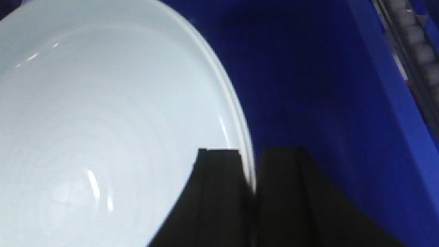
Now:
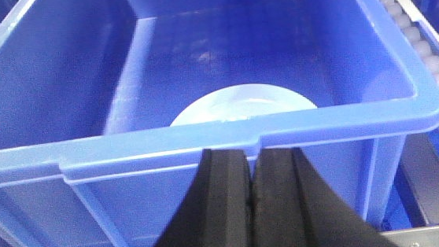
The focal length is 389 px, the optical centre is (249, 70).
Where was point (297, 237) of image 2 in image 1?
on the gripper
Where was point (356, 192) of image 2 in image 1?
out of view
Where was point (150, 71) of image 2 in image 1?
hidden
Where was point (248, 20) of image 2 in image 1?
[250, 46]
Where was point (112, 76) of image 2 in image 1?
hidden
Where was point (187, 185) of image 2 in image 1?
out of view
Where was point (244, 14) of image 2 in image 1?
[245, 36]
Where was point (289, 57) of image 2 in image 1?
[299, 105]
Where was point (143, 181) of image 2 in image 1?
out of view
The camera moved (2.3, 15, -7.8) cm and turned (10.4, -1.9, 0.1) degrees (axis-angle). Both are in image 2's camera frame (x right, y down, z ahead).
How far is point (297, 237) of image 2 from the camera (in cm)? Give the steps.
In image 1: it moves with the camera, so can't triangulate
Depth ≈ 7.8 cm
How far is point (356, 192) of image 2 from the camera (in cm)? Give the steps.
In image 1: out of view, so can't triangulate
Depth ≈ 30.5 cm
